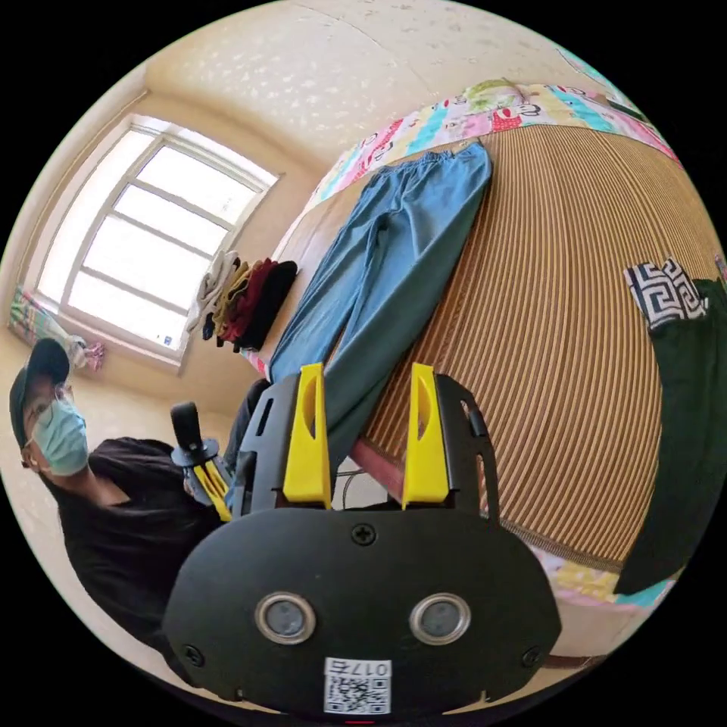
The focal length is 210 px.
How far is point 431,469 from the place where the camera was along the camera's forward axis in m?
0.07

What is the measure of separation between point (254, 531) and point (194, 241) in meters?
2.50

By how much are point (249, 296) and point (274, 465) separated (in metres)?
0.80

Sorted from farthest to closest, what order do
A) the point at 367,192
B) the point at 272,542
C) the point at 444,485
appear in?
the point at 367,192 > the point at 444,485 > the point at 272,542

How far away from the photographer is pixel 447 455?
2.76 inches

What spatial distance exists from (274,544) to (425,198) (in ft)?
1.96

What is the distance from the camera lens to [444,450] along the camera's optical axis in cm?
7.2

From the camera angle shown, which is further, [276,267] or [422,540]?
[276,267]

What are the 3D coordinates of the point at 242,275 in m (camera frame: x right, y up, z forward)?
(-0.463, 0.368, 0.682)

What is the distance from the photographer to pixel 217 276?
68.2cm

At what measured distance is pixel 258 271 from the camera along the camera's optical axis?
2.219ft

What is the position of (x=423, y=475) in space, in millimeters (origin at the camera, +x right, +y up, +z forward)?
(20, -34, 65)

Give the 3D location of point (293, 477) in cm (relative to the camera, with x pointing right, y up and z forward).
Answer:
(-2.4, -3.5, 6.4)

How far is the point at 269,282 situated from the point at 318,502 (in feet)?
2.65

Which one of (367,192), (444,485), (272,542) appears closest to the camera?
(272,542)

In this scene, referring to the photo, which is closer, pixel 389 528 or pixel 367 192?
pixel 389 528

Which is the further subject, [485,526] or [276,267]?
[276,267]

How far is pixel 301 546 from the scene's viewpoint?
41mm

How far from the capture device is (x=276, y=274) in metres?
0.69

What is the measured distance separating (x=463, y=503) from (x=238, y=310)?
86.6 centimetres

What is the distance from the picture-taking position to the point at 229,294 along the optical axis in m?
0.68

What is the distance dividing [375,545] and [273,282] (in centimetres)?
82.1

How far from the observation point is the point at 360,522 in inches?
1.85
